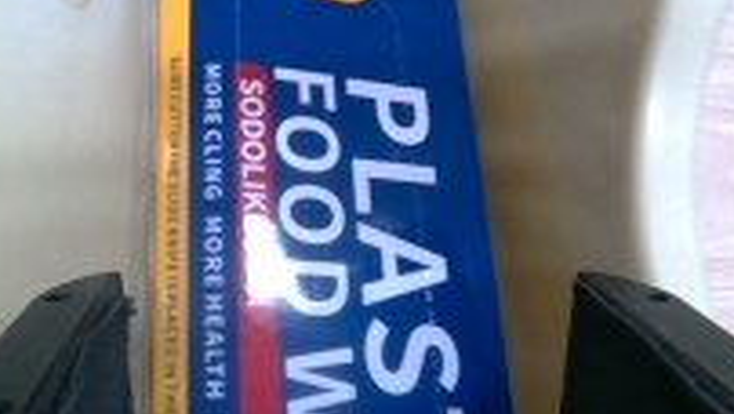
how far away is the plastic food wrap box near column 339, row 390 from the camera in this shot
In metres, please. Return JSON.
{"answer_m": 0.091}
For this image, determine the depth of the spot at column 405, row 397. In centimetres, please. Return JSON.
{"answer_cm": 9.4}
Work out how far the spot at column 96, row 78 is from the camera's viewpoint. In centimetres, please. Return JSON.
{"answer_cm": 21.6}
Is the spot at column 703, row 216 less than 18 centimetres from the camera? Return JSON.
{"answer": false}
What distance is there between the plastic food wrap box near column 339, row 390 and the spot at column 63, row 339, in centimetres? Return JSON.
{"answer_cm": 3.2}
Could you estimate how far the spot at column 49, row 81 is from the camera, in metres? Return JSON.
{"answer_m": 0.212}
